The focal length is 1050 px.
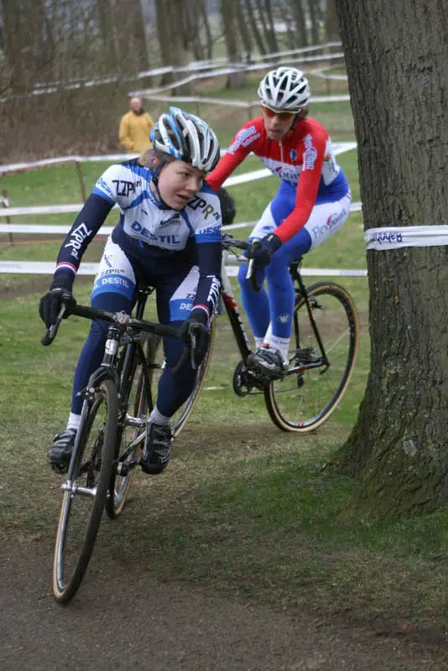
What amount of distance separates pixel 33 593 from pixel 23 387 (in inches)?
144

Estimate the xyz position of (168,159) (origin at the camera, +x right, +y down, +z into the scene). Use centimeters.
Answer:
(-26, -82, 490)

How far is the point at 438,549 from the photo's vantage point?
450 centimetres

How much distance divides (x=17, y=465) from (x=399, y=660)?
2.99 meters

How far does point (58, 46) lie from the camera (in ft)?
89.9

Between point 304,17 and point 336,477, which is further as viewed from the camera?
point 304,17

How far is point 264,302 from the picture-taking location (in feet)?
22.7

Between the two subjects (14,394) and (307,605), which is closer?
(307,605)

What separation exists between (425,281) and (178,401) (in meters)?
1.31

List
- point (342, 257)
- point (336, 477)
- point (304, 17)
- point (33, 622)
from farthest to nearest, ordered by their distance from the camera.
point (304, 17) → point (342, 257) → point (336, 477) → point (33, 622)

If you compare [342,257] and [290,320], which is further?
[342,257]

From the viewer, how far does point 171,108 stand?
5.28 m

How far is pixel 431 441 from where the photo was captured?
4734mm

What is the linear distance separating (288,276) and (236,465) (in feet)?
4.31

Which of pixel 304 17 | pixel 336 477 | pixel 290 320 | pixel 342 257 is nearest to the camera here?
pixel 336 477

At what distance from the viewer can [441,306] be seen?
474cm

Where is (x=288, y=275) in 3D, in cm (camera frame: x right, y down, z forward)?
(41, -38, 667)

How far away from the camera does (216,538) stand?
496cm

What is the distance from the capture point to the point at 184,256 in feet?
17.4

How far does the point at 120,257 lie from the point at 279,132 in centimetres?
170

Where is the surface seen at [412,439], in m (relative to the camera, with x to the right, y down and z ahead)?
(0.86, 0.47, 4.80)

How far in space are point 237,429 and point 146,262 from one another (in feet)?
7.24

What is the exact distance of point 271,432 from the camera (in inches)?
280
